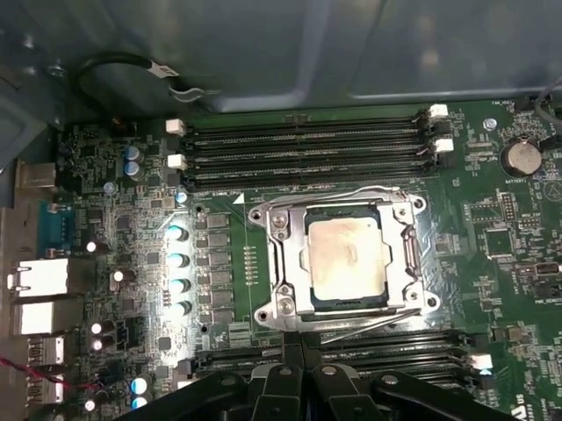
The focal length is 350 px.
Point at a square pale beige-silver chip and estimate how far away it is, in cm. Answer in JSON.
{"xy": [346, 250], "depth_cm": 18.9}
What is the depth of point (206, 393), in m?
0.100
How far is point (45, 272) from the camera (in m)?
0.161
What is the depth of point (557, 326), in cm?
19.4
